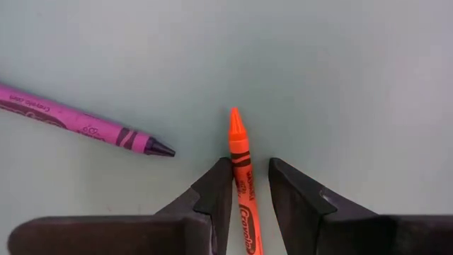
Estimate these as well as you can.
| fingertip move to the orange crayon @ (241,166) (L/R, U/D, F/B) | 0.2 inches to the left, then 0.2 inches up, then 0.3 inches back |
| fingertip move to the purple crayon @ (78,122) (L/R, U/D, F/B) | 2.8 inches to the left, then 1.0 inches up, then 0.3 inches back |
